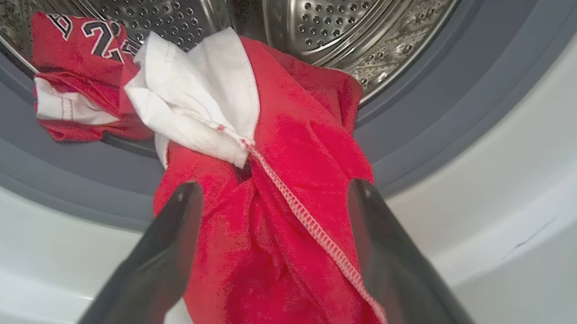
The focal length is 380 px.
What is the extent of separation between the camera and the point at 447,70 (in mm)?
194

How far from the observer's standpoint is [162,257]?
7.9 cm

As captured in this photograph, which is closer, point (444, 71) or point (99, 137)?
point (444, 71)

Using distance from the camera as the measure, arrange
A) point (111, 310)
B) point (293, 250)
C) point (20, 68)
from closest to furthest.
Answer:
point (111, 310), point (293, 250), point (20, 68)

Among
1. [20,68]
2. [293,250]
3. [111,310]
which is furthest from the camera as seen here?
[20,68]

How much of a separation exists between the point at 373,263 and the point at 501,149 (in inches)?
6.17

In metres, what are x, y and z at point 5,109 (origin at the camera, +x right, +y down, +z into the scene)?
(-0.155, -0.029, 0.197)

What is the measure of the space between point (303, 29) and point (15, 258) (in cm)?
40.6

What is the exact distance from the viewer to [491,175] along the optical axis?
0.703 feet

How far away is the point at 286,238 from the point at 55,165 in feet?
0.439

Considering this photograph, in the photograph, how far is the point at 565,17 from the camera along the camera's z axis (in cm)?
15.9

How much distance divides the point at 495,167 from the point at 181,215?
18.6 cm

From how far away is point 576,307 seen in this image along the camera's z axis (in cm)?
28.0

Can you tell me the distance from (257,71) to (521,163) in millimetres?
154

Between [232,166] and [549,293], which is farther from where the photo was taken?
[549,293]

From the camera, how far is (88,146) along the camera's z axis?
0.752ft

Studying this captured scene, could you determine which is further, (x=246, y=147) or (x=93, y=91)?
(x=93, y=91)

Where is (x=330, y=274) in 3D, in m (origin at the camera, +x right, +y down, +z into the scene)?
(0.019, 0.053, 0.176)

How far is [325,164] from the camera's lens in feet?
0.608

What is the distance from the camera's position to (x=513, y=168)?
212mm

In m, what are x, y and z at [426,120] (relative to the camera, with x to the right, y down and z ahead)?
(0.071, -0.021, 0.196)

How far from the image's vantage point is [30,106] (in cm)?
21.4

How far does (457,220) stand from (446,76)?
0.091 m
